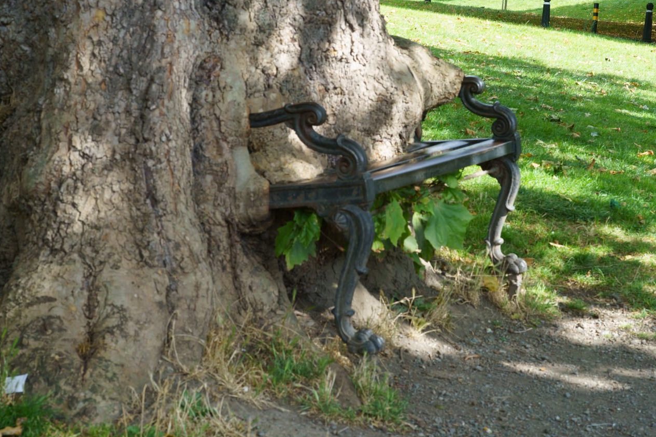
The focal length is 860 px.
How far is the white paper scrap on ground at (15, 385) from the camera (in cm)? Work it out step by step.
Edge pixels: (4, 384), (25, 384)
True span ≈ 7.5 cm
Apparent span = 25 - 4 = 21 px
Depth = focal length · true span / apparent span = 860 · 7.5 / 21 = 307.1 cm
